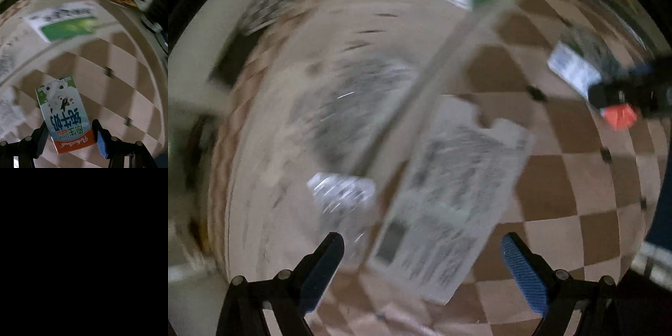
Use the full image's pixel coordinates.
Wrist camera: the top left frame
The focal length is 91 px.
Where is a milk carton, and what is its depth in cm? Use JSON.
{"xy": [64, 114], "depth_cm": 10.1}
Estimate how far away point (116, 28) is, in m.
0.12
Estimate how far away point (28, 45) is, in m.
0.16
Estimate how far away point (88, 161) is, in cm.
14.1
